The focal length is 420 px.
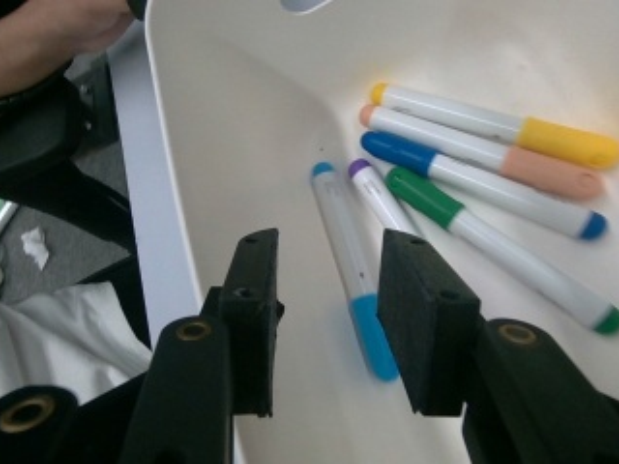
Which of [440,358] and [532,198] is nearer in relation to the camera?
[440,358]

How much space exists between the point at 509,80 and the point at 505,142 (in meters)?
0.043

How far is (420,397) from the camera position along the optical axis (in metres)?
0.080

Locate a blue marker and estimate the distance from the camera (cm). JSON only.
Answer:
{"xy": [478, 184], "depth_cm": 22.8}

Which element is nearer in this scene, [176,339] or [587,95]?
[176,339]

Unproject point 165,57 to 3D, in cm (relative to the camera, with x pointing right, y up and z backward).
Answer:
(-5.4, 6.6, -15.5)

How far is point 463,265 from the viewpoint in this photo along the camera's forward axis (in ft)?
0.768

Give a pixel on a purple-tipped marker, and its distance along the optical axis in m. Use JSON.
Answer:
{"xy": [382, 198], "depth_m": 0.246}

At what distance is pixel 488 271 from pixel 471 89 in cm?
10.8

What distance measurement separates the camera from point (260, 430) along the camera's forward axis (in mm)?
126

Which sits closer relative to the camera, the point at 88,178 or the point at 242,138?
the point at 242,138

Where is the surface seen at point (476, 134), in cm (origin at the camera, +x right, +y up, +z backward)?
(9.3, 5.4, -23.8)

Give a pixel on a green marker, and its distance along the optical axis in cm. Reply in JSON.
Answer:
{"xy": [498, 246], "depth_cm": 22.3}

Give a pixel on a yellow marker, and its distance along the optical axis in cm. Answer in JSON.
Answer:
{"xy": [498, 122], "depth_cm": 23.1}

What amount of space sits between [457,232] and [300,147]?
0.332 ft

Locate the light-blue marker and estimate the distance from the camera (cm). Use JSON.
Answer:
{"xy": [351, 267], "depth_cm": 23.6}

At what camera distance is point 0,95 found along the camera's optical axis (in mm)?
322

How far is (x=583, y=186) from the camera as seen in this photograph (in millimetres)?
214

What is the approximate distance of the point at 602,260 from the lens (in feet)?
0.703

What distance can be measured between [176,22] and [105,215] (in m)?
0.403

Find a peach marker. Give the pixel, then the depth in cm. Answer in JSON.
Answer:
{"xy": [478, 145], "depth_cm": 23.1}

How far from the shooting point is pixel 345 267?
0.776 feet

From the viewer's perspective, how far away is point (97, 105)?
1.304 meters
